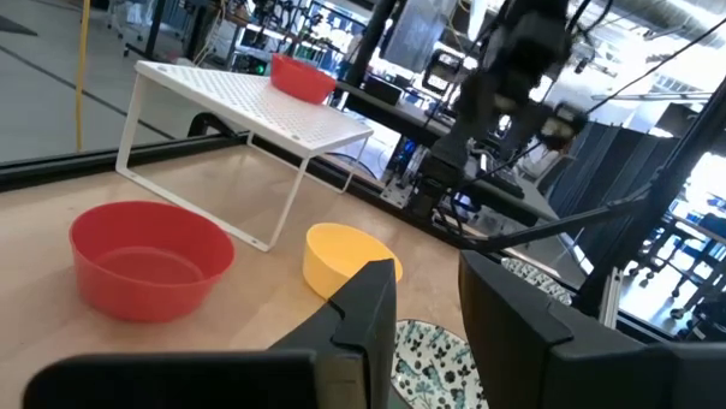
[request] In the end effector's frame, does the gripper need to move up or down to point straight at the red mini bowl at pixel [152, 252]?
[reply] Down
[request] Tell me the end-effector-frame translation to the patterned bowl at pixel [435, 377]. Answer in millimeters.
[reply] Right by 34 millimeters, then down by 220 millimeters, then forward by 180 millimeters
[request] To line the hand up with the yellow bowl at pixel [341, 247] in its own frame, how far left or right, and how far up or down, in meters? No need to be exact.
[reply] Left by 0.07 meters, then down by 0.17 meters
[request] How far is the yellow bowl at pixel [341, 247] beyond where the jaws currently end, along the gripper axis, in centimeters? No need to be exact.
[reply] 34 centimeters
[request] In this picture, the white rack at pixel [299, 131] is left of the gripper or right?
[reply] Left
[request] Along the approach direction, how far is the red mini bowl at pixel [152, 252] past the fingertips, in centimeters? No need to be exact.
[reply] 22 centimeters
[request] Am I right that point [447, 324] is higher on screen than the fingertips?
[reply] No
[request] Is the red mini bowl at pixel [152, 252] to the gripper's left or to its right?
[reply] Left
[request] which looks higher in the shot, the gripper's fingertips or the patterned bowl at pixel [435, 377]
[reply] The gripper's fingertips
